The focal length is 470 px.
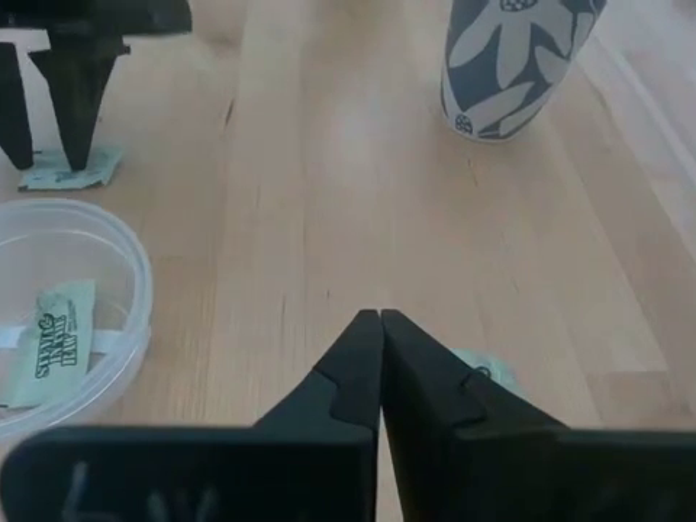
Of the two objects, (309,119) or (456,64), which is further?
(309,119)

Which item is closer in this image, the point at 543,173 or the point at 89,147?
the point at 89,147

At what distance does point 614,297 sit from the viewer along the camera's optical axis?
0.881ft

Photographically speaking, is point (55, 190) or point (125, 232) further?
point (55, 190)

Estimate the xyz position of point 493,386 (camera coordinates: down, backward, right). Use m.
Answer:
(0.019, -0.070, 0.022)

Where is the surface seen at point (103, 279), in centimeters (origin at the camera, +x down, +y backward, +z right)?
(0.9, -23.1, -12.3)

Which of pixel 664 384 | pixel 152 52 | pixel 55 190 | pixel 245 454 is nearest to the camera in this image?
pixel 245 454

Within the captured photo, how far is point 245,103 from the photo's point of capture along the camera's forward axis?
13.32 inches

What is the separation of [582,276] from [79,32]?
0.308 metres

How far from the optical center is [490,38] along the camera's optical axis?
0.883 ft

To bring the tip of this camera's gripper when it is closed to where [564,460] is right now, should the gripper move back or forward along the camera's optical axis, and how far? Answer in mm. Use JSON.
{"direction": "back", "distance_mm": 73}

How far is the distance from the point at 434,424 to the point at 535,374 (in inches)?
7.59

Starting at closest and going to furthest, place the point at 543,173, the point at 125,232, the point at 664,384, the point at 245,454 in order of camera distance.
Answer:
the point at 245,454 < the point at 125,232 < the point at 664,384 < the point at 543,173

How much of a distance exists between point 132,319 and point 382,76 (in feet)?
0.915

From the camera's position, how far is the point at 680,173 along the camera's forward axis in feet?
1.099

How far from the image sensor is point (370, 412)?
0.063m

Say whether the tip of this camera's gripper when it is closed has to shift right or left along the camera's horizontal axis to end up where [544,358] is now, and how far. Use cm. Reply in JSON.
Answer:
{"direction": "right", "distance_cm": 9.4}

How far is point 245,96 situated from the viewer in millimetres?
343

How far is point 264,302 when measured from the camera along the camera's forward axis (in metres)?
0.247

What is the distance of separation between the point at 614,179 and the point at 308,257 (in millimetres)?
220

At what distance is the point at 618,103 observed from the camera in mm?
377

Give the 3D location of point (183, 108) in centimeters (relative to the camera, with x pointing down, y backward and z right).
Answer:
(-11.0, -33.1, -11.8)

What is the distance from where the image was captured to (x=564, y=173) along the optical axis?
32.4cm

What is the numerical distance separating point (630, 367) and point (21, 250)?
30.5 cm

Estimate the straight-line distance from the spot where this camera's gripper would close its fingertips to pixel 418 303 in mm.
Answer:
149

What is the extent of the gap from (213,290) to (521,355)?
0.164 metres

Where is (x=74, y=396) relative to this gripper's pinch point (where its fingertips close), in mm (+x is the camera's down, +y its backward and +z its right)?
(29, -51, -103)
